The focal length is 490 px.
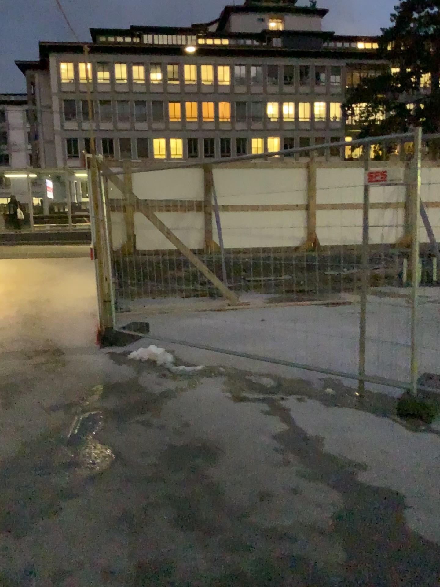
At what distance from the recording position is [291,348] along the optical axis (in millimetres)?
4695

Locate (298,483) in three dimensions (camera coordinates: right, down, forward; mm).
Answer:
(427, 1065, 2627)

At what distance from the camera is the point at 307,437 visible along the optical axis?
3.15m

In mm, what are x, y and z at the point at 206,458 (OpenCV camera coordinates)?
(-77, 1034, 2926)

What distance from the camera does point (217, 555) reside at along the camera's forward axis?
6.98 feet

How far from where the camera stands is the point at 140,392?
4039mm

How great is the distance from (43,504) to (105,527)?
1.38 feet

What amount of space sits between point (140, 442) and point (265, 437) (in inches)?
32.4

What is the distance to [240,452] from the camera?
9.84 ft

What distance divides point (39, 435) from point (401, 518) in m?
2.32

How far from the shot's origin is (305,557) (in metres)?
2.09

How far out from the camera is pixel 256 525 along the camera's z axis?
2301 mm

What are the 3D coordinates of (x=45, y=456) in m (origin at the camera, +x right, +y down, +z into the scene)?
(-1.08, 1.05, 3.03)

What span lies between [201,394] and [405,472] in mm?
1709

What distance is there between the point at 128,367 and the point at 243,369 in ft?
3.65

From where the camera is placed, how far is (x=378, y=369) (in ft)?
12.7

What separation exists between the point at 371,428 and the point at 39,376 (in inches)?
117

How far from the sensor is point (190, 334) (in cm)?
495
